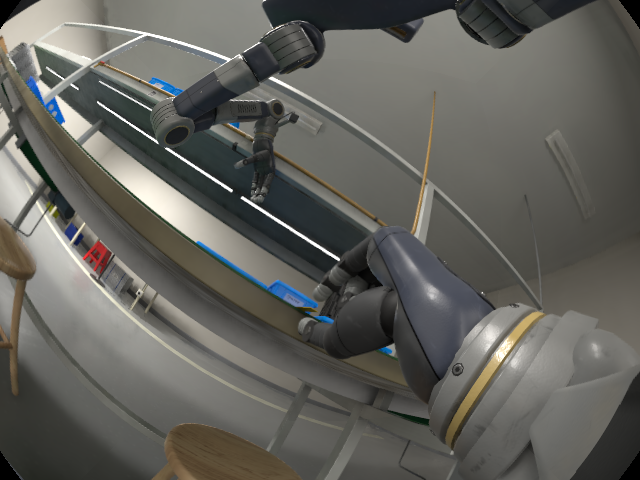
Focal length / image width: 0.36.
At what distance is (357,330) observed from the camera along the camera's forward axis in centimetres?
9.8

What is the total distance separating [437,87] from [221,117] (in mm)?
1953

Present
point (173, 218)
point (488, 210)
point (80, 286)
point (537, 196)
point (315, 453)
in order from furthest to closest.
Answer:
point (173, 218) > point (488, 210) > point (537, 196) > point (80, 286) > point (315, 453)

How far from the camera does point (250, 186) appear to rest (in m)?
0.788

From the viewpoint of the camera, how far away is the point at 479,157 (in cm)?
182.7

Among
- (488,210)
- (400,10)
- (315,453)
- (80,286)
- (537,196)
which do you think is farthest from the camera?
(488,210)

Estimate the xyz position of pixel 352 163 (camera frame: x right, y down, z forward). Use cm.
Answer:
(39.4, -92.7, 267.8)

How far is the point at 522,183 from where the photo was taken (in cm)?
172.6

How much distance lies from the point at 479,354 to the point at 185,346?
3974 millimetres

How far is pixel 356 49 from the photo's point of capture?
61.00 inches

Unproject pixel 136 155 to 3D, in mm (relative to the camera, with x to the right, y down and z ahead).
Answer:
(-999, -460, 919)

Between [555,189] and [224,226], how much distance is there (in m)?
5.557

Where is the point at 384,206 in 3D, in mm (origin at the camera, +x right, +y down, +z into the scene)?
(870, -452, 3012)

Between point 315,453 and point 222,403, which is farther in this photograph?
point 222,403

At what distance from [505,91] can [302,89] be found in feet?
6.566

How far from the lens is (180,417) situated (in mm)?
908

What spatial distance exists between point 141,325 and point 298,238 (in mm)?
2787

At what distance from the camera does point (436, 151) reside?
204.1cm

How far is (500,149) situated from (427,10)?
211.8 centimetres

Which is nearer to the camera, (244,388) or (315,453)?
(315,453)

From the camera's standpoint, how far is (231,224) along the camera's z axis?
1.006 m

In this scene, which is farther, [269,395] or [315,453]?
[269,395]

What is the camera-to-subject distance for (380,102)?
190.4cm
